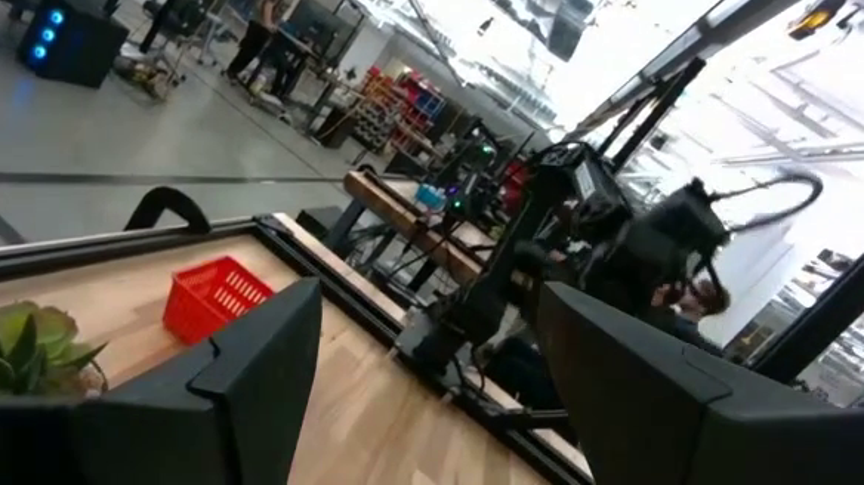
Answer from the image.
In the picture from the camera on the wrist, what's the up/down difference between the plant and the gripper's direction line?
9.6 cm down.
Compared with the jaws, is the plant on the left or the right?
Left.
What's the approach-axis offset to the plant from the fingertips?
Roughly 11.5 cm.
